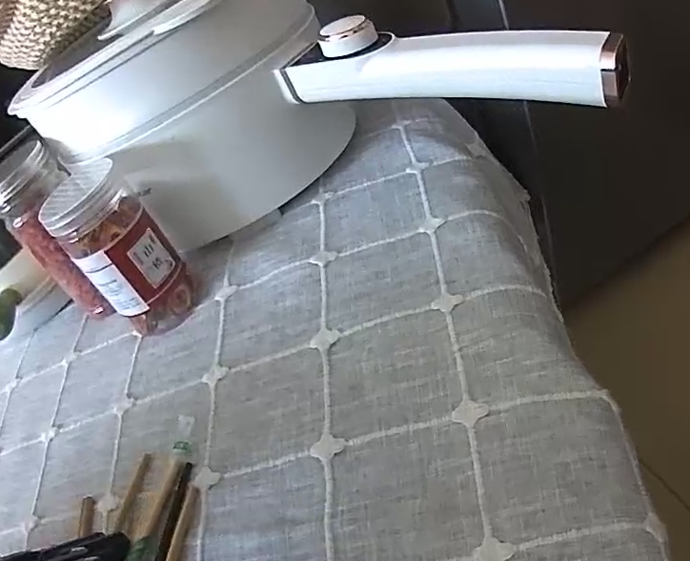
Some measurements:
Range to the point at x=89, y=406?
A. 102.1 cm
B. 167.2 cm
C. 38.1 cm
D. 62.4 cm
C
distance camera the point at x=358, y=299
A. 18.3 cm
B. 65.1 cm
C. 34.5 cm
C
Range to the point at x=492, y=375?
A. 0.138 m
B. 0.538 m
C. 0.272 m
C
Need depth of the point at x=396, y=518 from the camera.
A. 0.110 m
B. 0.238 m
B
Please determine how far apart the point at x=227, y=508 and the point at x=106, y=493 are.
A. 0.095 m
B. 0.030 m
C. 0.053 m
A
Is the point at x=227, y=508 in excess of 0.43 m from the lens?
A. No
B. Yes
A
